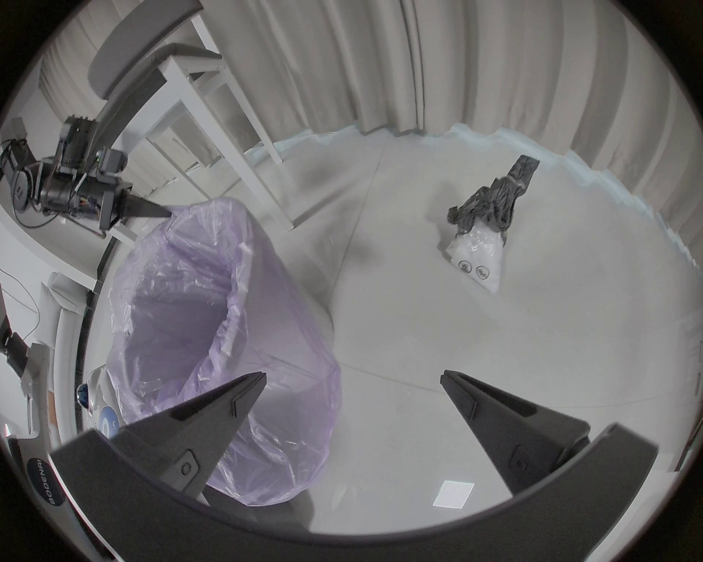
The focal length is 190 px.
[request] Which one is deeper in the image, the surface at [383, 230] or the surface at [336, 157]?
[reply] surface at [336, 157]
[request] Give the depth of the surface at [297, 165] relative to the camera. (Unit: m) Leave out the unit.
[reply] 0.578
[request] Need the farther of the surface at [446, 202] and the surface at [230, 171] from the camera.
[reply] surface at [230, 171]
[request] What distance separates the surface at [466, 284] from the camera? (Unit: m) Leave out the unit.
[reply] 0.297
[request] Along the viewing direction, how far away is the surface at [404, 203]? (Unit: m) Leave out the unit.
[reply] 0.398
